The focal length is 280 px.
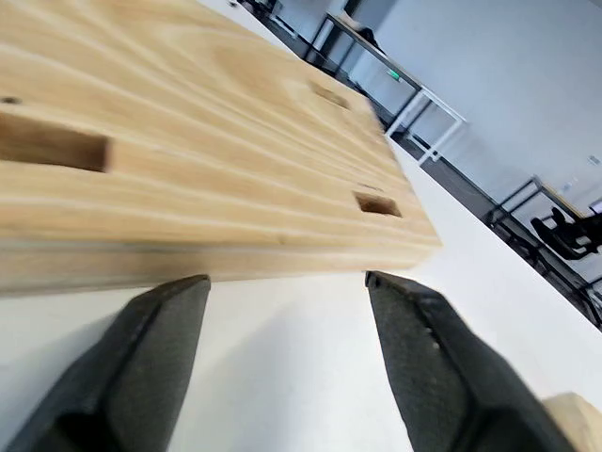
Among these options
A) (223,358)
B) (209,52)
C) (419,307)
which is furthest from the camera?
(209,52)

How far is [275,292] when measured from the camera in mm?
133

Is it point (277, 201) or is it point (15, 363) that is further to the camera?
point (277, 201)

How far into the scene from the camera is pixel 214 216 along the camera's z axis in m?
0.089

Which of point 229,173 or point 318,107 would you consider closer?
point 229,173

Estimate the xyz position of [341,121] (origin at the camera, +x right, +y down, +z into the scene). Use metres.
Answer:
(0.032, -0.092, 0.212)

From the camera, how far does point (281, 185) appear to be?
0.121m

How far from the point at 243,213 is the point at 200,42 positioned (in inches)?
4.61

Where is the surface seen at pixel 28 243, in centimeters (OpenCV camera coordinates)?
(-6.0, -0.1, 6.4)

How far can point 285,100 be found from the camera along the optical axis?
174mm

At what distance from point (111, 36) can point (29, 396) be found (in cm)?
12.5

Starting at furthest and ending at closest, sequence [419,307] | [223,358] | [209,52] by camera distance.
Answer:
[209,52] > [223,358] > [419,307]

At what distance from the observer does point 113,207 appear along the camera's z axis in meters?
0.072

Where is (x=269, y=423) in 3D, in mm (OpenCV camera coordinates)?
(-10, 60, 97)

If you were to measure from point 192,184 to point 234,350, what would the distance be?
0.061 metres

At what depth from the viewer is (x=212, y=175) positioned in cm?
9.8

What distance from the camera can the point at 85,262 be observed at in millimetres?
77

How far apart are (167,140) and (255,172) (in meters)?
0.033

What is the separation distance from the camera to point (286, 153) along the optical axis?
0.138 m

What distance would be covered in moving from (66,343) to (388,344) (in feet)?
0.308

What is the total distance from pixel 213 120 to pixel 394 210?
0.402 ft

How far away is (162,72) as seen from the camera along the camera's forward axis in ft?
0.377

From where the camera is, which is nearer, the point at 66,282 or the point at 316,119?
the point at 66,282
